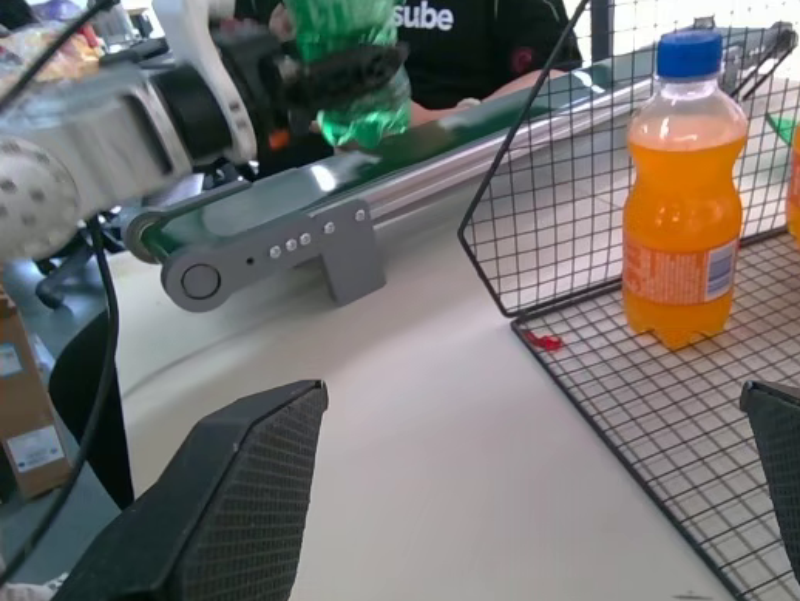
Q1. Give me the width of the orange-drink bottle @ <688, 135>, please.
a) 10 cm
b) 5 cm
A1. b) 5 cm

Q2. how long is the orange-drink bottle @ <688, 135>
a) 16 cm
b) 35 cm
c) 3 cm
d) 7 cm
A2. a) 16 cm

